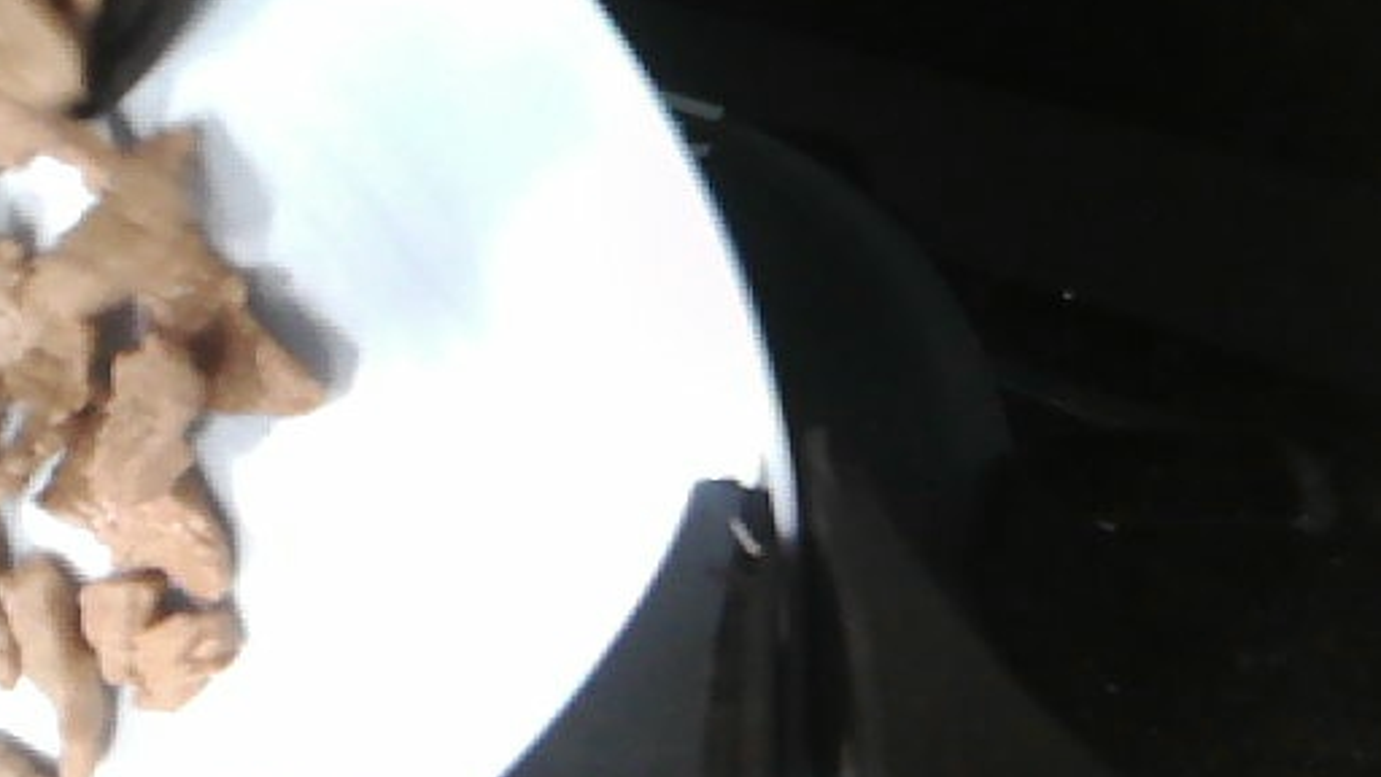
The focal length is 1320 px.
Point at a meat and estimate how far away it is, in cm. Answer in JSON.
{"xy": [41, 594], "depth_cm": 16.7}
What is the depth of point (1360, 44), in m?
0.18
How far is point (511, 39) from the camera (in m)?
0.13
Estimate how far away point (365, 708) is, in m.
0.16
